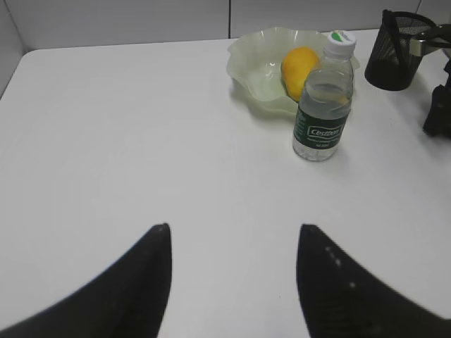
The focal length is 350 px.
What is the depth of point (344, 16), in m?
0.711
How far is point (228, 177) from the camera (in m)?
0.454
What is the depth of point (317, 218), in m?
0.411
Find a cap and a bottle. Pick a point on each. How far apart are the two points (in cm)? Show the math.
Cap: pixel (340, 46), depth ≈ 36.8 cm
Bottle: pixel (325, 102), depth ≈ 41.0 cm
Offset across the image ≈ 5.3 cm
Depth offset = 41.0 − 36.8 = 4.2 cm
Distance = √(offset across the image² + depth offset²) = √(5.3² + 4.2²) = 6.8 cm
